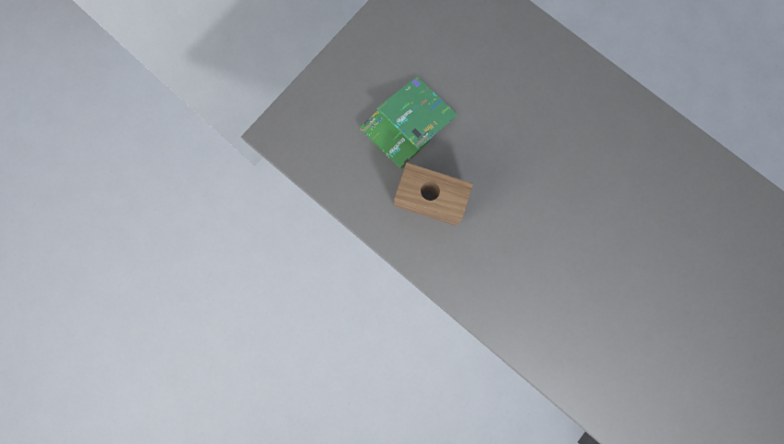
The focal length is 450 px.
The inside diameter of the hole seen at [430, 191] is 3cm.
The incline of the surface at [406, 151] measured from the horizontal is 0°.
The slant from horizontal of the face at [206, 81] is 90°.
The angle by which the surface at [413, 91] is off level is 14°.
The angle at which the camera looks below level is 81°.
